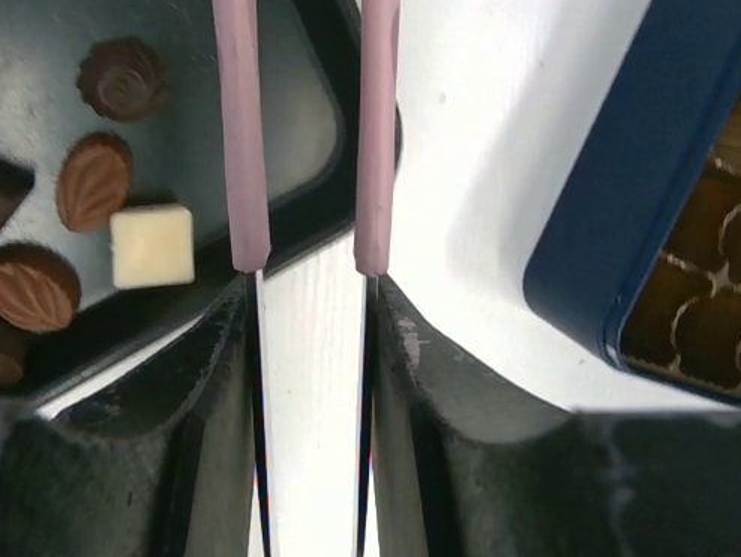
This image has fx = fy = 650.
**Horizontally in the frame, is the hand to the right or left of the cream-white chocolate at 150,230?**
Right.

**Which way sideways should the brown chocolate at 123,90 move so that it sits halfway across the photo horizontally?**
Right.

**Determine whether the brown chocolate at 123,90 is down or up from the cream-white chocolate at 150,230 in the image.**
Up.

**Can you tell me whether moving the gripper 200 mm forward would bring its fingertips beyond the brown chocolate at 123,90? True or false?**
True.

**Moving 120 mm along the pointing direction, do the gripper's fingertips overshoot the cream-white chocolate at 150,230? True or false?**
True.

